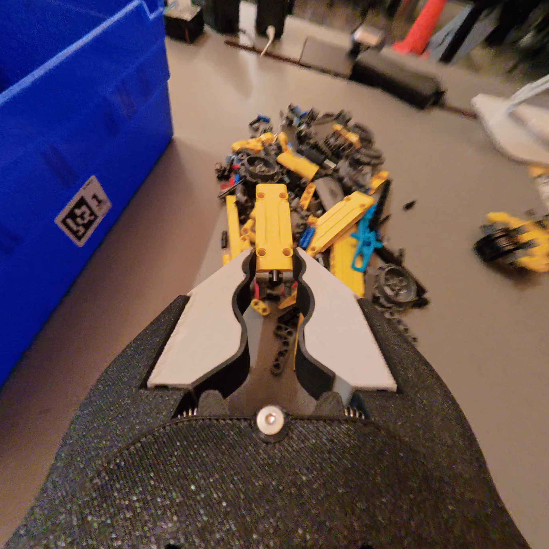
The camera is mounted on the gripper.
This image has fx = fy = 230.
i need the depth for the blue bin at (74, 133)
Options: 8.4 cm | 5.6 cm | 3.8 cm | 12.5 cm
-> 12.5 cm
the depth at the point at (303, 397)?
Options: 15.4 cm | 10.8 cm
-> 15.4 cm
What is the distance between the camera and the point at (486, 27)?
Options: 204.6 cm | 86.7 cm | 133.2 cm | 314.3 cm
-> 133.2 cm
From the camera's point of view, how much farther is the point at (334, 129) than the point at (116, 22)?
Options: 12.9 cm | 23.0 cm
-> 12.9 cm
Depth of the point at (43, 417) from the viewer?
Options: 3.1 cm | 6.3 cm | 12.7 cm | 1.6 cm
-> 12.7 cm
The point at (424, 44) or the point at (275, 402): which one is nearer the camera?
Options: the point at (424, 44) | the point at (275, 402)
-> the point at (275, 402)
Please determine how far apart the point at (424, 44) and the blue bin at (74, 133) are.
Options: 330.1 cm | 216.9 cm | 142.5 cm | 93.6 cm
-> 330.1 cm
